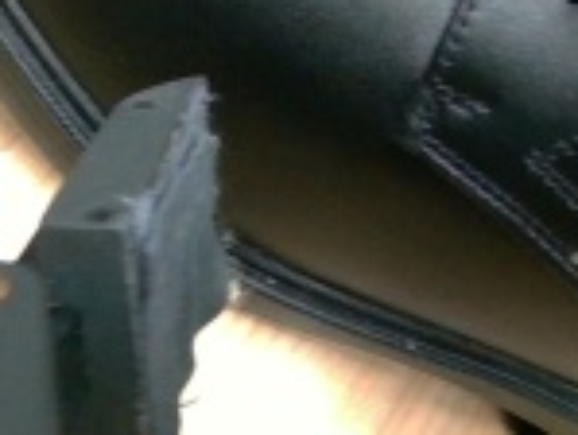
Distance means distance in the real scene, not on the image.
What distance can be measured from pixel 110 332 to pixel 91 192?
0.042 feet

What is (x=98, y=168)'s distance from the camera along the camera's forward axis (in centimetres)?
8.4

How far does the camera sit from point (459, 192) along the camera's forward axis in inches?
5.25

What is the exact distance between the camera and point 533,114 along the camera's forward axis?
0.117m

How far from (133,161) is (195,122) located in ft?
0.040

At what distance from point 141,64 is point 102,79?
0.033 feet

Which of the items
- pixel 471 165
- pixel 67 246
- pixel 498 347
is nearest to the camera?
pixel 67 246

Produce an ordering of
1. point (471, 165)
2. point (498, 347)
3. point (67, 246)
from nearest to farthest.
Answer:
point (67, 246) → point (471, 165) → point (498, 347)

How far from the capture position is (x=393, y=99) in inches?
5.24

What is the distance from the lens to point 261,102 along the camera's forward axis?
13.1 cm

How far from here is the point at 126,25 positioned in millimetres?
135

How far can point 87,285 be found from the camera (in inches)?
2.96

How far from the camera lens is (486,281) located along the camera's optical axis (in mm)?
146

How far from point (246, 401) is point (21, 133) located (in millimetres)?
66

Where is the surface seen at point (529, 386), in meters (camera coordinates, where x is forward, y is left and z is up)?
(0.160, -0.045, -0.031)

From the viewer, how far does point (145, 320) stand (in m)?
0.077

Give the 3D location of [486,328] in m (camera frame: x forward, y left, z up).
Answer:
(0.153, -0.036, -0.020)

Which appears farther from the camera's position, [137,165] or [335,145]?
[335,145]

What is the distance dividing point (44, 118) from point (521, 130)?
84mm

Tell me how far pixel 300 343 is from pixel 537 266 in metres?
0.058

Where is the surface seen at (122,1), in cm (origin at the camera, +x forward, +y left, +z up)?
(13.4, 2.7, 3.5)

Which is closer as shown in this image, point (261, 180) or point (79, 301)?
point (79, 301)

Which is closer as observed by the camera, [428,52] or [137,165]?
[137,165]
